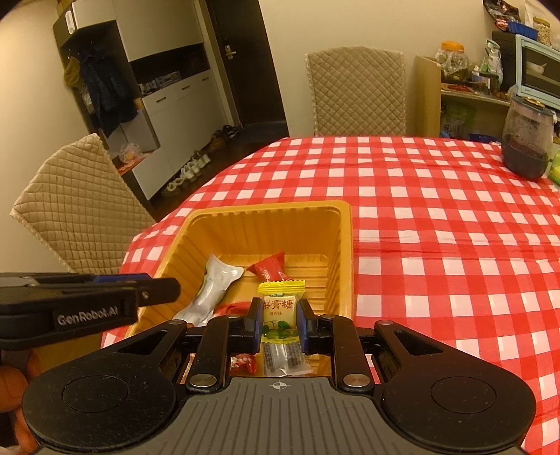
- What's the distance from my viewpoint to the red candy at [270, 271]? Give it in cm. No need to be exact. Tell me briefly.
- Looks like 29 centimeters.
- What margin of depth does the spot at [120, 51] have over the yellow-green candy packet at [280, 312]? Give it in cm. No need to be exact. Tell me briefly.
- Close to 124 centimeters.
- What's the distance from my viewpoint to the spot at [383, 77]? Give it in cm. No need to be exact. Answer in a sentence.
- That's 89 centimeters.
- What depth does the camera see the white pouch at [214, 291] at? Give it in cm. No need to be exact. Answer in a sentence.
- I'd say 30 centimeters.
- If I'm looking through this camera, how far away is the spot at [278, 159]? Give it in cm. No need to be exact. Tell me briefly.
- Estimated at 56 centimeters.
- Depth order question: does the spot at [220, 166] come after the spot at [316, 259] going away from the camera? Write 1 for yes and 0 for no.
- 1
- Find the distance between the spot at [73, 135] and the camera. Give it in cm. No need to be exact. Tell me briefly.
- Estimated at 147 centimeters.
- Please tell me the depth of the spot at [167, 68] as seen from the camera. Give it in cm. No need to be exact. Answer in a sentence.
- The spot at [167, 68] sits about 202 centimeters away.
